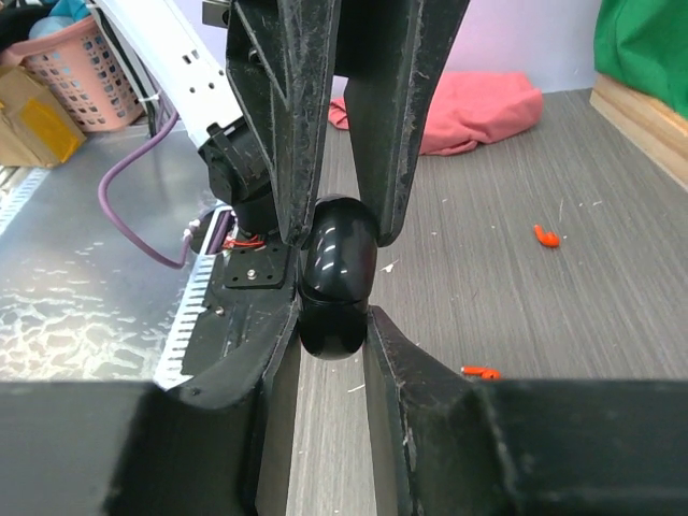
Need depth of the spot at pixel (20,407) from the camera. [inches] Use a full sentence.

Looking through the camera, the spot at pixel (20,407) is about 1.3 in away.

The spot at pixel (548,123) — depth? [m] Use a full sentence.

The range from the camera to the spot at pixel (548,123) is 0.572 m.

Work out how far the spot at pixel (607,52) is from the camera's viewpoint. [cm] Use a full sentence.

The spot at pixel (607,52) appears at a camera distance of 49.8 cm.

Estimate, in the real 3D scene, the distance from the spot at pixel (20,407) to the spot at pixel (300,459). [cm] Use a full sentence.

distance from the spot at pixel (20,407) to the spot at pixel (300,459) is roughly 34.4 cm

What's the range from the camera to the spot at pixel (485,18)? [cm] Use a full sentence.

The spot at pixel (485,18) has a depth from the camera of 60.7 cm.

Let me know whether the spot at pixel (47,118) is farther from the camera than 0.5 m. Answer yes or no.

Yes.

